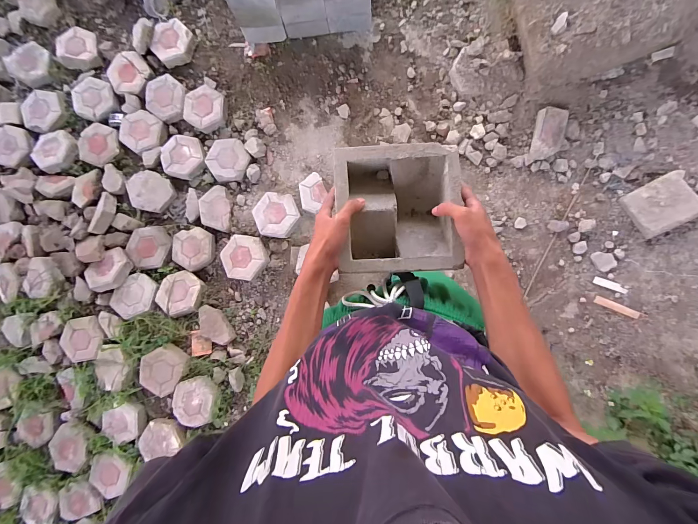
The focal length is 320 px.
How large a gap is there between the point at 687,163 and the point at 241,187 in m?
1.877

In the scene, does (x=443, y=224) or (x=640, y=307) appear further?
(x=640, y=307)

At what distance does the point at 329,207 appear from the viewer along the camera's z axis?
53.2 cm

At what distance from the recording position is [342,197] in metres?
0.514

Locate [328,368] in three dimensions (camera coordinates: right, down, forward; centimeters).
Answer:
(-2.2, 11.3, 34.0)

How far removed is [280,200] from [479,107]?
3.253 feet

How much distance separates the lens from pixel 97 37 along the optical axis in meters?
1.533

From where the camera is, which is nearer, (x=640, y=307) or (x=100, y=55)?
(x=640, y=307)

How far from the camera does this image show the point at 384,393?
0.313m

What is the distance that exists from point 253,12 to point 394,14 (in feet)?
2.104

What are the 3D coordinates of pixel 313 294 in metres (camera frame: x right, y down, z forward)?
(-0.052, 0.048, 0.465)

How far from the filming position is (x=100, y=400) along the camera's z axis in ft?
4.491

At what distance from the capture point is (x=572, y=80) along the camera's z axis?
126.2 centimetres

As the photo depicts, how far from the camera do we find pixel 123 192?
4.945 ft

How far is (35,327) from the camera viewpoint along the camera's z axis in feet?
4.587

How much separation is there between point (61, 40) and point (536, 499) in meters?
2.376

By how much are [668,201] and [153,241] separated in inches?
84.94

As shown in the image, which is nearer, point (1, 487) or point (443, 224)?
point (443, 224)

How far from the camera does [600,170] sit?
4.472 feet

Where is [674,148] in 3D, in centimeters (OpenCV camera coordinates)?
(131.4, -46.0, 128.9)

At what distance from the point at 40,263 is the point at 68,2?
1.265 meters

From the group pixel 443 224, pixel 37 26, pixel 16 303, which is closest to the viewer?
pixel 443 224

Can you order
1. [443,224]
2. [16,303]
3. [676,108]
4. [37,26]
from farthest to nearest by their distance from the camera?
[37,26] > [16,303] > [676,108] > [443,224]
